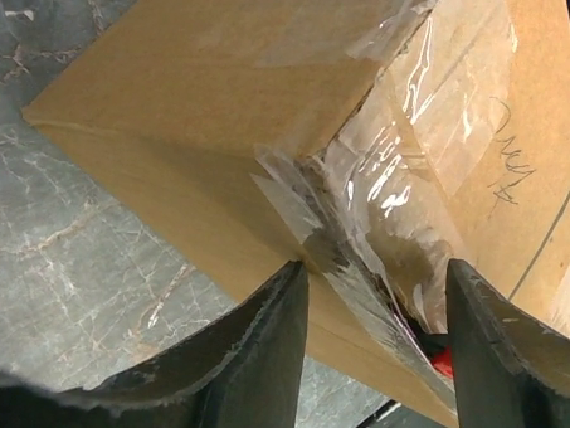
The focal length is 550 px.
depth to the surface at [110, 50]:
21 centimeters.
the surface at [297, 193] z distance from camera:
11 centimeters.
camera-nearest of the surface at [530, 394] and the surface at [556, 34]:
The surface at [530, 394].
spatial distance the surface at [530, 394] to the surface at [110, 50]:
19 centimeters.
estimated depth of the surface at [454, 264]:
13 centimeters.
